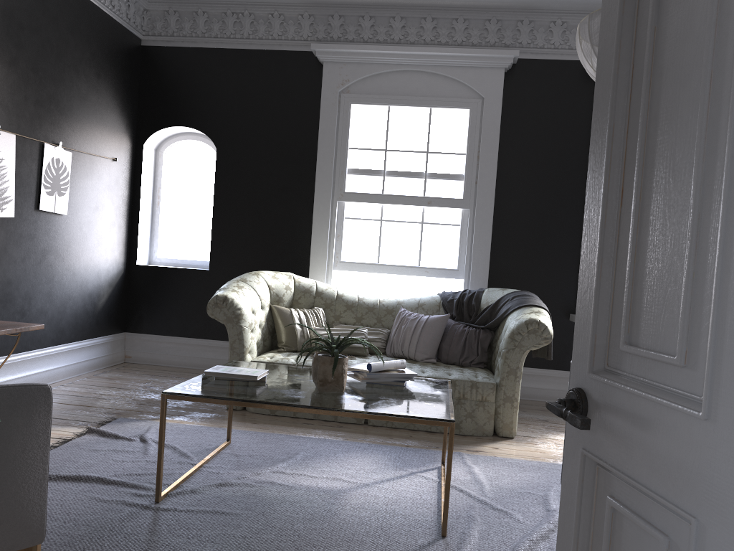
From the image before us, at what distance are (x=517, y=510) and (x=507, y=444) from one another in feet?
4.45

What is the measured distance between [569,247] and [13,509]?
5.57 meters

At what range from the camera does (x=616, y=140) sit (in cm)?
134

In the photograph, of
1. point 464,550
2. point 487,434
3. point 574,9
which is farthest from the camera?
point 574,9

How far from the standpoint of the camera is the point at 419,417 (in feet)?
9.86

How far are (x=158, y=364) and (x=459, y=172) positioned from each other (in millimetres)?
3829

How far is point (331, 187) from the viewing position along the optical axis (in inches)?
259

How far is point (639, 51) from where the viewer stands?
51.0 inches

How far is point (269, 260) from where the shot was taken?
6.82 metres

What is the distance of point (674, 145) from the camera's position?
116 cm

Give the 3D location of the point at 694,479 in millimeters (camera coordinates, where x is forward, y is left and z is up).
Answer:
(1016, -524, -306)

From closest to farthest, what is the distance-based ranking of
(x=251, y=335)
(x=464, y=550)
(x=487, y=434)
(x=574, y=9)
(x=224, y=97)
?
(x=464, y=550) → (x=487, y=434) → (x=251, y=335) → (x=574, y=9) → (x=224, y=97)

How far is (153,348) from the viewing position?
6975mm

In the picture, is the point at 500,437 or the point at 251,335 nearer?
the point at 500,437

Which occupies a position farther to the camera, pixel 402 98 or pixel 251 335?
pixel 402 98

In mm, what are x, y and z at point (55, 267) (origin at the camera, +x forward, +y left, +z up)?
(5676, 2782, 181)

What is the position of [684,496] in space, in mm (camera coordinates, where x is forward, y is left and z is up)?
(1038, -518, -339)

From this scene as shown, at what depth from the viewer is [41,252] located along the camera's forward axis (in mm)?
5467

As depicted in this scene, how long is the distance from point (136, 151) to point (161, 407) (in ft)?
15.1

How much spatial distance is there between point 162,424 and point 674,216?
8.77 ft

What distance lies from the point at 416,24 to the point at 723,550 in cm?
638

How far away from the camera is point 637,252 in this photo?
4.12 ft
